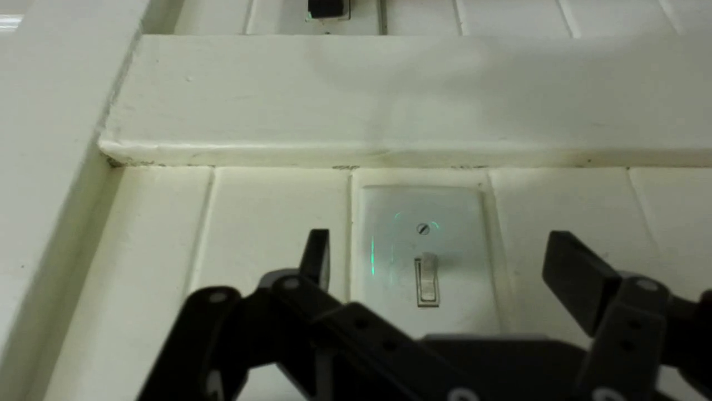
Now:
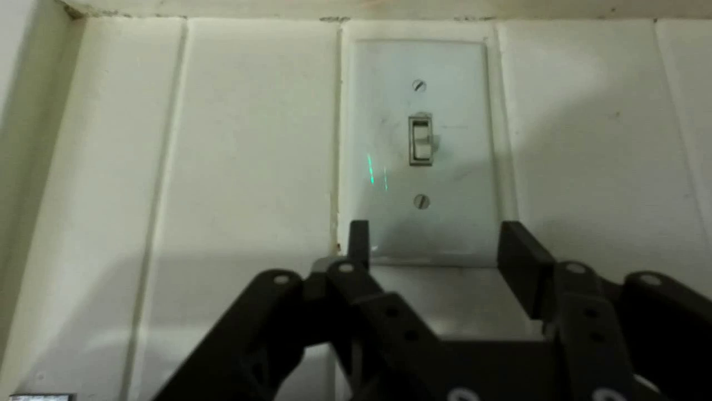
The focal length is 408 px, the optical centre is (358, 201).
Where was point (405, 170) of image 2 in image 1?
[414, 309]
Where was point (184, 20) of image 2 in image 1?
[212, 168]
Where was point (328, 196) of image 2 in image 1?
hidden
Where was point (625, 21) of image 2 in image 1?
[601, 168]
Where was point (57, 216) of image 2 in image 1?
[77, 359]
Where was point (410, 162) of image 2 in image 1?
[418, 304]
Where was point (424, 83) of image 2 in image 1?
[427, 226]
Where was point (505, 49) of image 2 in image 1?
[498, 193]
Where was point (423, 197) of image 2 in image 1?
hidden
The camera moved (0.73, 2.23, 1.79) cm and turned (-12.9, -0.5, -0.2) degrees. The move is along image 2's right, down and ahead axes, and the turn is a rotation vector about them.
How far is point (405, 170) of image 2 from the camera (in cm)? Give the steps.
Match in image 1: (414, 309)
Lens distortion: small
With the camera's turn undone = (414, 309) rotated by (12.9, 0.5, 0.2) degrees = (416, 215)
Parallax in y = 215 - 170 = 45 px
Pixels from centre = 215 - 201 = 14 px
Depth = (focal length × move down - pixels from centre × move ahead) / parallax = (408 × 2.23 - 14 × 1.79) / 45 = (909.84 - 25.06) / 45 = 884.78 / 45 = 19.7 cm
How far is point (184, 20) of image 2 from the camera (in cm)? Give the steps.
Match in image 1: (212, 168)
Lens distortion: small
With the camera's turn undone = (212, 168) rotated by (12.9, 0.5, 0.2) degrees = (210, 72)
Parallax in y = 72 - 20 = 52 px
Pixels from centre = 72 - 201 = -129 px
Depth = (focal length × move down - pixels from centre × move ahead) / parallax = (408 × 2.23 - (-129) × 1.79) / 52 = (909.84 - (-230.91)) / 52 = 1140.75 / 52 = 21.9 cm
